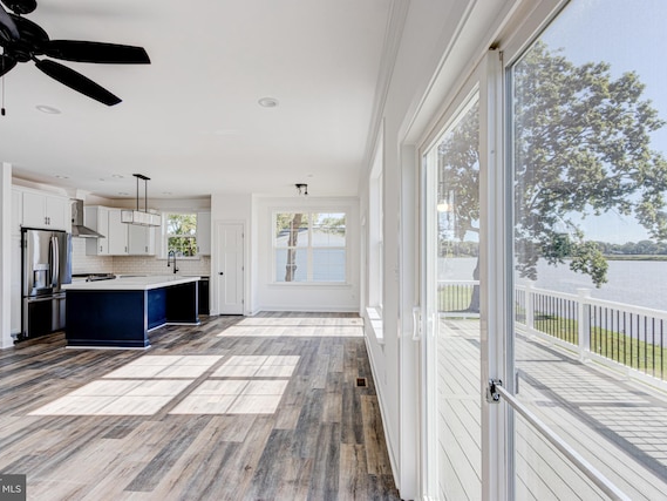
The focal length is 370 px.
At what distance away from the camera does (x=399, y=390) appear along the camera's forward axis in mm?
2050

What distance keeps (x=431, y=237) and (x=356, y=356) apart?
3342 mm

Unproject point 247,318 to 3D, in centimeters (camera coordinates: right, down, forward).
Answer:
(-174, 138, 753)

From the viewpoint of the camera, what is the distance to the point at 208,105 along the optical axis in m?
3.22

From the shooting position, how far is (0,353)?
4752 mm

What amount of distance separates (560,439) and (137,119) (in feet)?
13.0

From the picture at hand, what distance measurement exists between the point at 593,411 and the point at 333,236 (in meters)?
7.82

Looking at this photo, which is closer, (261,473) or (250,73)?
(261,473)

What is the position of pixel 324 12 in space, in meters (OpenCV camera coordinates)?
(-0.05, -1.29, 2.03)

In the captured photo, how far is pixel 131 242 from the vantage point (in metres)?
8.11

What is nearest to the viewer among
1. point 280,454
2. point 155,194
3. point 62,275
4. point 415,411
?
point 415,411

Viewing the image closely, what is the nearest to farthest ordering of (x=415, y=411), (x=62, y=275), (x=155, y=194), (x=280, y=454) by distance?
(x=415, y=411), (x=280, y=454), (x=62, y=275), (x=155, y=194)

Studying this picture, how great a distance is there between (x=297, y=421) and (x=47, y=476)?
159 centimetres

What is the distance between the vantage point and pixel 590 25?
690 millimetres

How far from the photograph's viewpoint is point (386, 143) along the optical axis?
275 cm

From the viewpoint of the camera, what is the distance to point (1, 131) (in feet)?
12.6

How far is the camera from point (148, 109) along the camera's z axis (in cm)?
330

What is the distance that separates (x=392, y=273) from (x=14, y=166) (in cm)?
594

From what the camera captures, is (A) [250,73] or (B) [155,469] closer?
(B) [155,469]

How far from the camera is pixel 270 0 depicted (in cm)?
192

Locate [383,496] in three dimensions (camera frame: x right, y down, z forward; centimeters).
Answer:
(27, 133, 203)

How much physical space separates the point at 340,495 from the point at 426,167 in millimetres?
1795

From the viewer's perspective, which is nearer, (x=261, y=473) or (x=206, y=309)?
(x=261, y=473)
